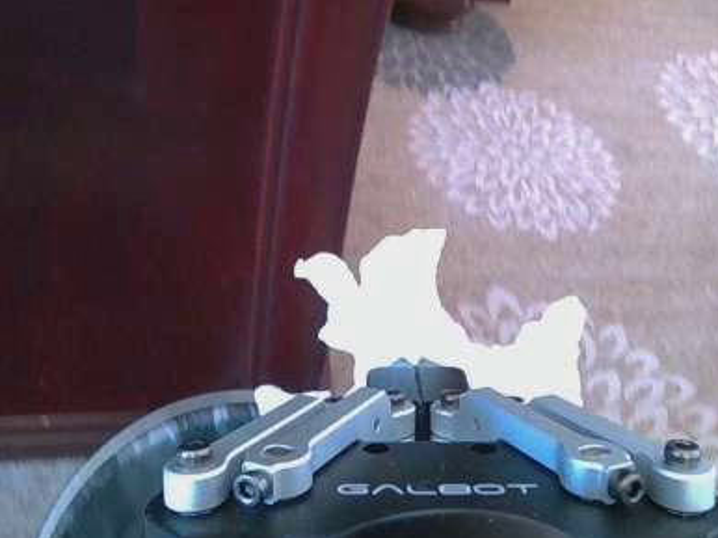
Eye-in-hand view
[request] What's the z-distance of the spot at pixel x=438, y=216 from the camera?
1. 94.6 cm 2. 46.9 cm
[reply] 1
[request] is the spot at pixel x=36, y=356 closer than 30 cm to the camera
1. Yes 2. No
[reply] 2
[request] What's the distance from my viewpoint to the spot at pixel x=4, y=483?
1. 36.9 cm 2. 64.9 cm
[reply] 2
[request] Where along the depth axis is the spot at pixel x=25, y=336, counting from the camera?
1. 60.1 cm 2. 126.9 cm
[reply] 1
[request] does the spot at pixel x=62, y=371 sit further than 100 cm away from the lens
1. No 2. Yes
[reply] 1
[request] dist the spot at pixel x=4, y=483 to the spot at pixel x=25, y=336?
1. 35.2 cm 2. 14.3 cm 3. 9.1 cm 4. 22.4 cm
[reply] 2
